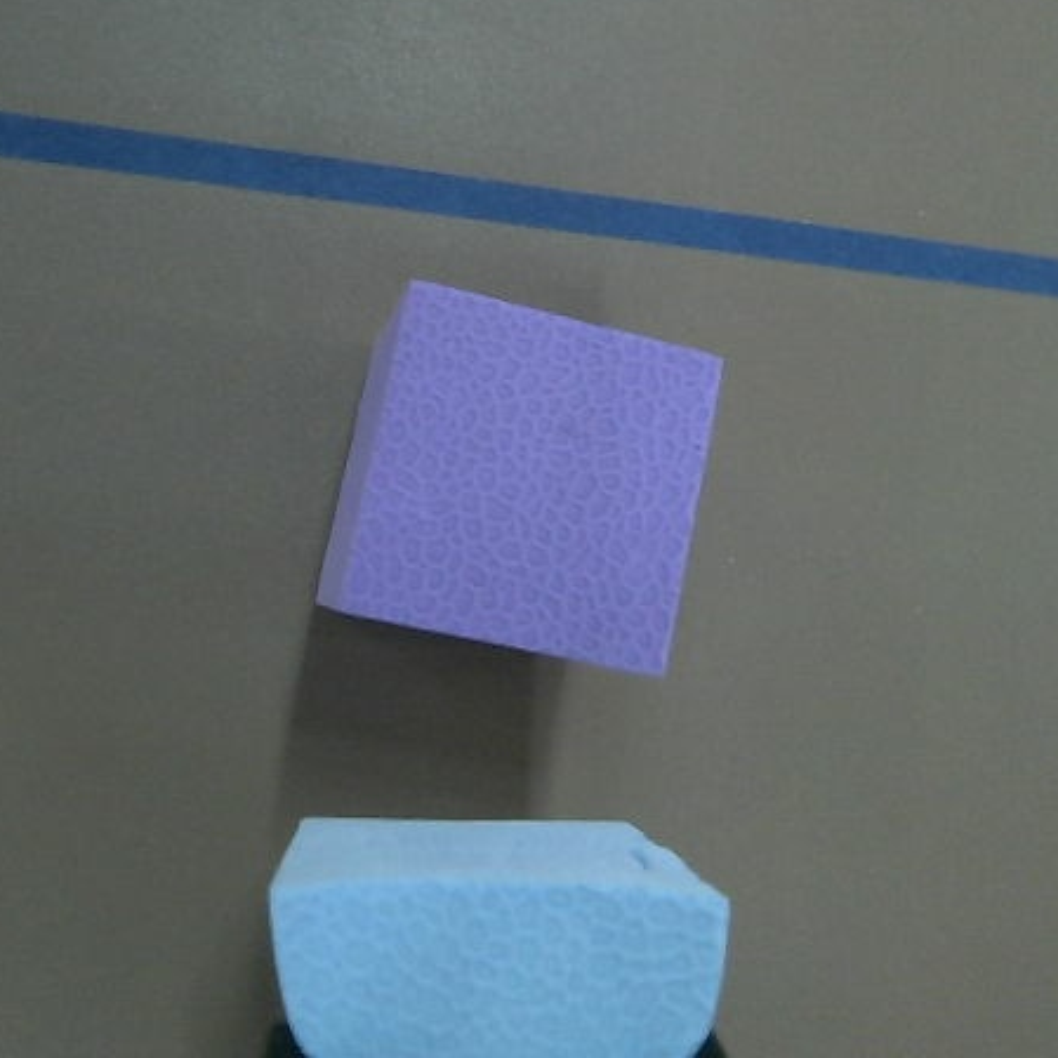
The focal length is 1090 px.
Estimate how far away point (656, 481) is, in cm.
19.8
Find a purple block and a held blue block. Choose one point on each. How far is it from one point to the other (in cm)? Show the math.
Purple block: pixel (529, 505), depth ≈ 19.5 cm
Held blue block: pixel (498, 936), depth ≈ 14.9 cm
Gap across the image ≈ 5.9 cm
Depth gap = 19.5 − 14.9 = 4.6 cm
Total distance = √(gap across the image² + depth gap²) = √(5.9² + 4.6²) = 7.5 cm
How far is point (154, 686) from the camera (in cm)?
24.2
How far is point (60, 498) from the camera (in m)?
0.241
